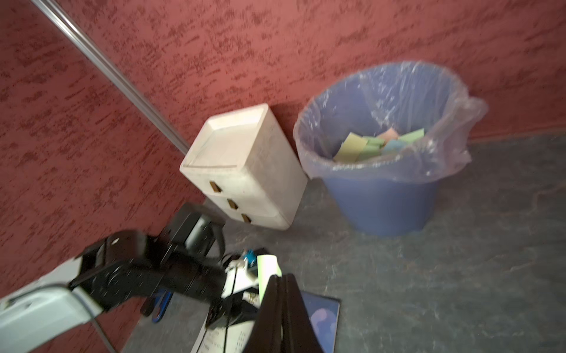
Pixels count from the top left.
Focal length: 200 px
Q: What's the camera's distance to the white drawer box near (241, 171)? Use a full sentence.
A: In camera coordinates, the white drawer box near (241, 171) has a depth of 44.5 cm.
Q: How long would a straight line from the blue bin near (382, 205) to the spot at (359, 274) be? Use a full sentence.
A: Going straight from the blue bin near (382, 205) to the spot at (359, 274) covers 18.3 cm.
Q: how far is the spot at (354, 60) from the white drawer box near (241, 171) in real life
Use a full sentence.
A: Going straight from the white drawer box near (241, 171) to the spot at (354, 60) covers 35.7 cm.
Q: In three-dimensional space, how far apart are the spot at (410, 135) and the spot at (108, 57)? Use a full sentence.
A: The estimated distance from the spot at (108, 57) to the spot at (410, 135) is 96.7 cm.
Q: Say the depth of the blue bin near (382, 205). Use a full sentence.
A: From the viewpoint of this photo, the blue bin near (382, 205) is 33.2 cm away.
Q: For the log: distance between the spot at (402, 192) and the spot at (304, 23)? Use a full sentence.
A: Taking depth into account, the spot at (402, 192) and the spot at (304, 23) are 39.2 cm apart.
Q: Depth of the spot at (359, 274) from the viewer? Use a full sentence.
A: The spot at (359, 274) lies at roughly 43.0 cm from the camera.
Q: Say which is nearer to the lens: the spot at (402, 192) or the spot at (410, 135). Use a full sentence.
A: Depth-wise, of the spot at (402, 192) and the spot at (410, 135), the nearer is the spot at (402, 192).
